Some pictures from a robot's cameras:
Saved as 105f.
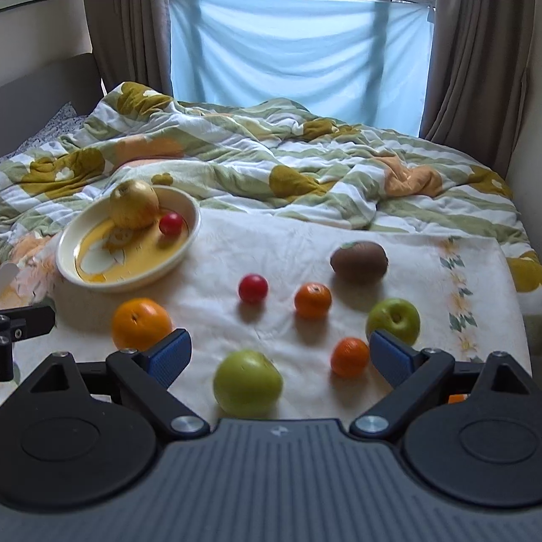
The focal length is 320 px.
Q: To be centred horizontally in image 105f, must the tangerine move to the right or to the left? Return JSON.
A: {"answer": "right"}
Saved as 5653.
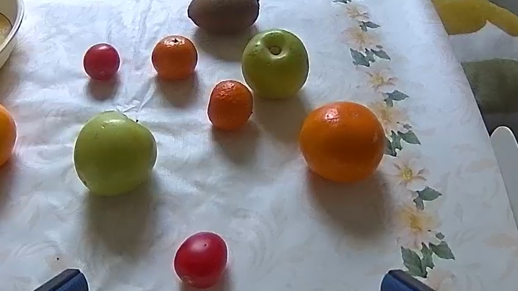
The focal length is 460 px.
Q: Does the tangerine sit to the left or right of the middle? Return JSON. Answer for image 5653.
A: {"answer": "right"}
